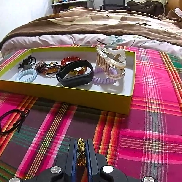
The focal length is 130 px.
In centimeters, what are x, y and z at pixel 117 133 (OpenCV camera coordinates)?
(3.3, 5.1, 15.7)

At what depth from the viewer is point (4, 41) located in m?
0.74

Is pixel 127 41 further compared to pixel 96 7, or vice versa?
pixel 96 7

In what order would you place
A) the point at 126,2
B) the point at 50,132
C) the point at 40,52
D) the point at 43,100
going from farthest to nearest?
the point at 126,2 > the point at 40,52 > the point at 43,100 > the point at 50,132

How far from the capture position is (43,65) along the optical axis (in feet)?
0.90

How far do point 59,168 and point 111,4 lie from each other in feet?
9.31

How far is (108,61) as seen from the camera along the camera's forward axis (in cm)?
21.1

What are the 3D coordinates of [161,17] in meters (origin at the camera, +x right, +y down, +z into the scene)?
(1.062, -1.135, 1.562)

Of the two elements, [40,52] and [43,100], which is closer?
[43,100]

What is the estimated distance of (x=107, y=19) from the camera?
1.02 metres

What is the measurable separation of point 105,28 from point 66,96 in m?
0.72

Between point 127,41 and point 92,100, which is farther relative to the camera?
point 127,41

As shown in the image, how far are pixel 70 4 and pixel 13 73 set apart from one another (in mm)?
2609

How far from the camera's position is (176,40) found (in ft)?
2.24

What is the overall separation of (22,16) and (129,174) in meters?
2.15

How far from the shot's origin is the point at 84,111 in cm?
18.8

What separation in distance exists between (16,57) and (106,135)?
40.7 cm

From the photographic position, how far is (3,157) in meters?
0.13

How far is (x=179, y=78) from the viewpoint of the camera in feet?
0.82

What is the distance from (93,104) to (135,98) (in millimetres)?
70

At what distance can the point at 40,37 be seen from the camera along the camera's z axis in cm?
70.3

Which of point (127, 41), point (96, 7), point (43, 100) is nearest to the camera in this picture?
point (43, 100)

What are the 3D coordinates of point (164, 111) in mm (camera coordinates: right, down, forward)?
(114, 27, 180)
